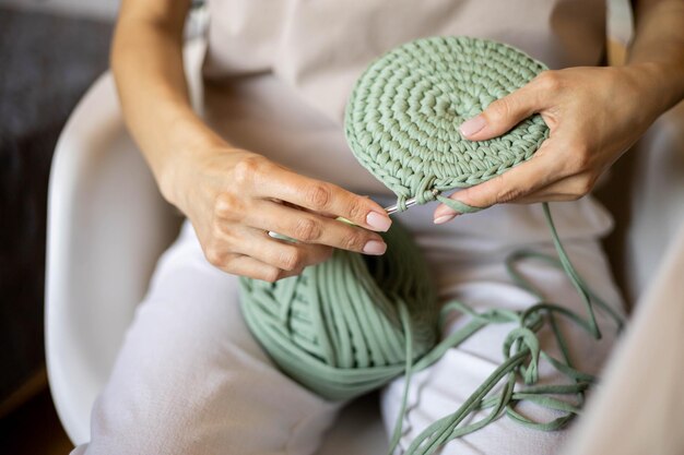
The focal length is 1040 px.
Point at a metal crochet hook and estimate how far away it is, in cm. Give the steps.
Pixel: (348, 222)
Edges: (269, 235), (439, 191)
Apparent span = √((439 - 269)² + (235 - 191)²) = 176 px
True span ≈ 12.1 cm
Distance = focal length × true span / apparent span = 1040 × 12.1 / 176 = 71.5 cm
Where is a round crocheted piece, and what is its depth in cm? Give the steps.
Pixel: (435, 112)
Edges: (352, 147), (544, 69)
Apparent span = √((544 - 352)² + (147 - 69)²) = 207 px
True span ≈ 15.0 cm
Distance = focal length × true span / apparent span = 1040 × 15.0 / 207 = 75.4 cm
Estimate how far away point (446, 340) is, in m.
0.864
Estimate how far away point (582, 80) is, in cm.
74.2
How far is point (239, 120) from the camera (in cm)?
94.8
